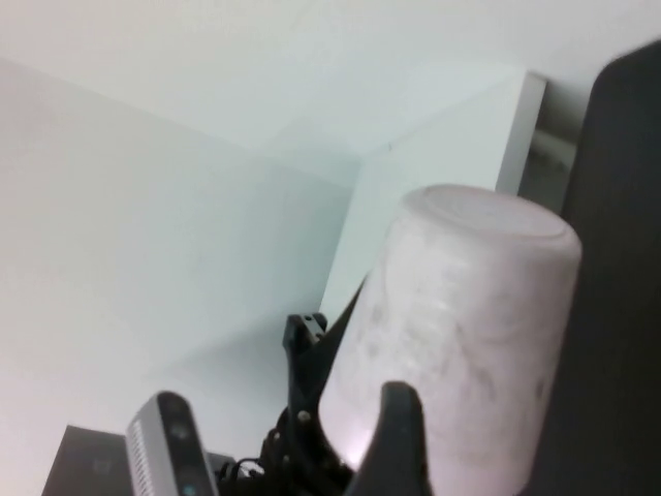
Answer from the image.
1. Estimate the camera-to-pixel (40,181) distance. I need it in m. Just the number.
1.28
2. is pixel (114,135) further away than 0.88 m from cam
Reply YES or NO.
YES
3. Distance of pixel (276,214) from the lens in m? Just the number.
1.44
